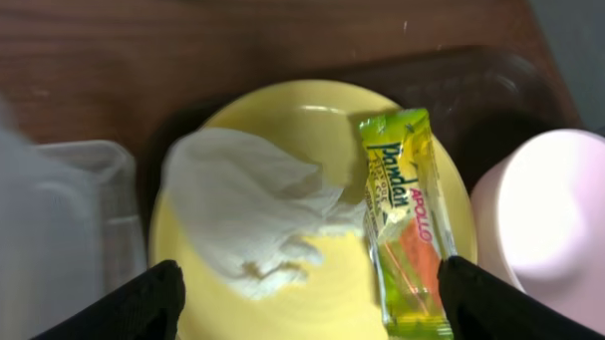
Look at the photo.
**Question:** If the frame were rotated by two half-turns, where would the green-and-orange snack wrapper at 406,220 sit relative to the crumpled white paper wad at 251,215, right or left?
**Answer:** Right.

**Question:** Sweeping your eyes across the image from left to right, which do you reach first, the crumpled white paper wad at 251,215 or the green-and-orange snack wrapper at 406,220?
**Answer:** The crumpled white paper wad.

